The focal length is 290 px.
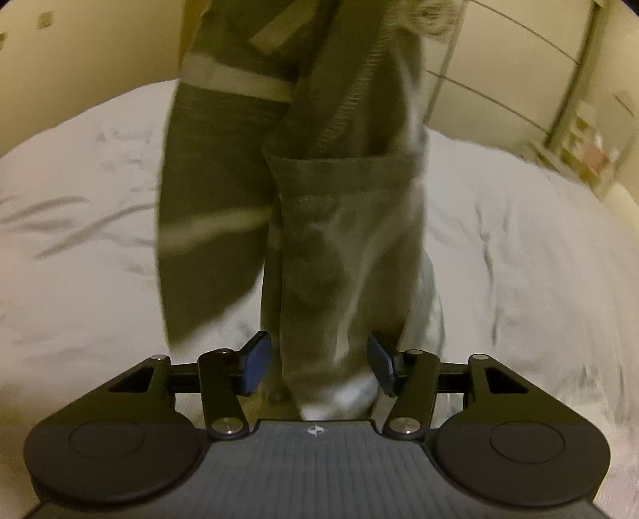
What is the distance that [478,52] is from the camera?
4.048ft

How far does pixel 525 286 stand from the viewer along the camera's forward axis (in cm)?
33.9

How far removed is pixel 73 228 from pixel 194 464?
1.179 ft

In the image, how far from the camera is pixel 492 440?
0.04m

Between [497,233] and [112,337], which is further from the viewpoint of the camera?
[497,233]

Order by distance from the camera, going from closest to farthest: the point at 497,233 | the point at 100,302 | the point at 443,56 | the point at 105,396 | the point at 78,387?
the point at 105,396 → the point at 78,387 → the point at 100,302 → the point at 497,233 → the point at 443,56

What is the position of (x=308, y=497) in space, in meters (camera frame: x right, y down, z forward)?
(-0.001, 0.036, 0.037)

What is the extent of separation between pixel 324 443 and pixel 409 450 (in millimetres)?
17

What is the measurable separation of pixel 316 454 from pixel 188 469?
24mm

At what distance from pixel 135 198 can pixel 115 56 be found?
5.523 ft

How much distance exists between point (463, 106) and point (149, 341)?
2.06 meters

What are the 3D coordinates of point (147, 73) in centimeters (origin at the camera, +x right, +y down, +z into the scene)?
(-108.4, -128.8, 137.4)

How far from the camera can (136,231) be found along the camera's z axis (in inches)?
11.13

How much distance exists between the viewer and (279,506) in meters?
0.04

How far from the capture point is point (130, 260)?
25.7 cm

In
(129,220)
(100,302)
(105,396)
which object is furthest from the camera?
(129,220)

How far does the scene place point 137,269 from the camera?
0.25m

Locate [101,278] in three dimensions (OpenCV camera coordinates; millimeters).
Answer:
(-208, 8, 235)

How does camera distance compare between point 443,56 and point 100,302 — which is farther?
point 443,56

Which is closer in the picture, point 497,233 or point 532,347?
point 532,347

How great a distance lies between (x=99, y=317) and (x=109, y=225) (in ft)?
0.41

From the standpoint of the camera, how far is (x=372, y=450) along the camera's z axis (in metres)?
0.05

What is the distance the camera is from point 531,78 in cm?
115.0
